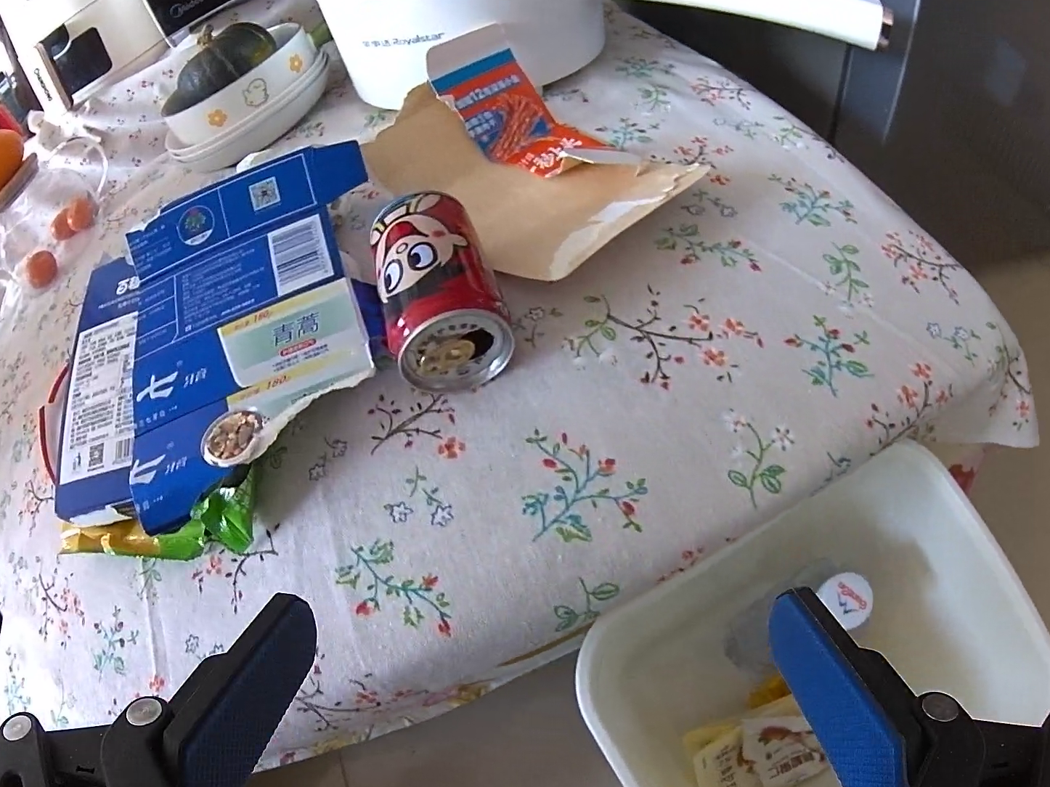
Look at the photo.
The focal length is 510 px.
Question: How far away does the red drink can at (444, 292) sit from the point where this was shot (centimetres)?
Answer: 19.0 centimeters.

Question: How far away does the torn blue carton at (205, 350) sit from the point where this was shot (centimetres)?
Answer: 19.6 centimeters.

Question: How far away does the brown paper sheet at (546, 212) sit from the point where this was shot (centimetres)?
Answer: 26.5 centimeters.

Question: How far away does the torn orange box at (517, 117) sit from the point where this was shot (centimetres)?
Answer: 29.3 centimeters.

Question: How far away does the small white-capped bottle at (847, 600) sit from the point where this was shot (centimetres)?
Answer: 23.3 centimeters.

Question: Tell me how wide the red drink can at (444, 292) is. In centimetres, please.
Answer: 4.7 centimeters.

